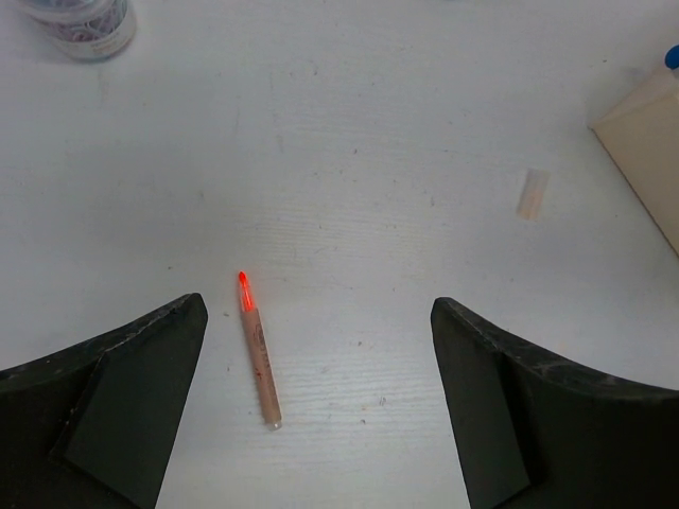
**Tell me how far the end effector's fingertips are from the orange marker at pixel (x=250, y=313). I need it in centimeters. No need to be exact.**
Looks like 13 cm.

